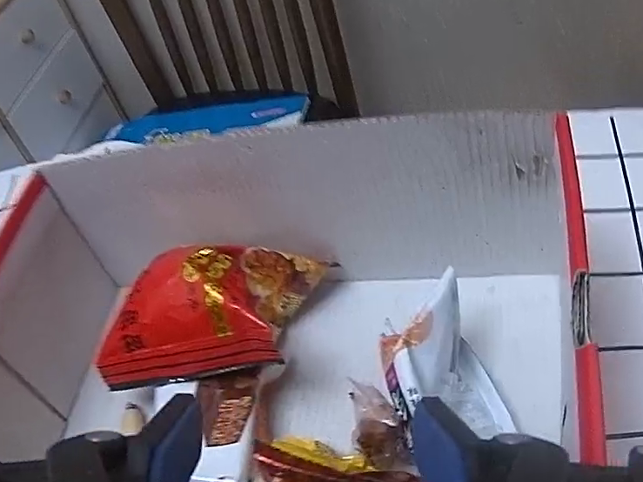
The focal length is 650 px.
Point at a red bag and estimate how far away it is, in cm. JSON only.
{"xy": [204, 311], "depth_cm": 28.5}
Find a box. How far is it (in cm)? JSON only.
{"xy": [392, 202], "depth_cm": 30.4}
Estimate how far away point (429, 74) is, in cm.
111.9
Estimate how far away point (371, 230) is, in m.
0.32
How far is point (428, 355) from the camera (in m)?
0.25
